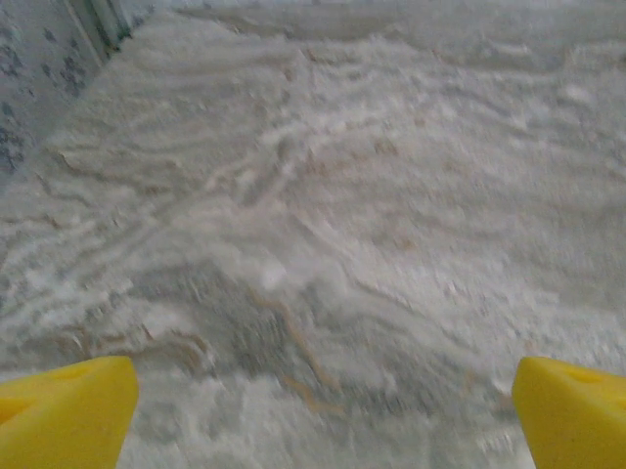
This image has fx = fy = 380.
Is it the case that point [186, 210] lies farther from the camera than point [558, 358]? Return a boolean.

true

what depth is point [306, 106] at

Looks like 26.7 centimetres.

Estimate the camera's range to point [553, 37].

The camera is 30.1 centimetres from point [553, 37].

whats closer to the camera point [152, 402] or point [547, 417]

It's point [547, 417].

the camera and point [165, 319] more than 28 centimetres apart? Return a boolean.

false

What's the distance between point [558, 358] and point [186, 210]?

Roughly 18.9 centimetres in a straight line.

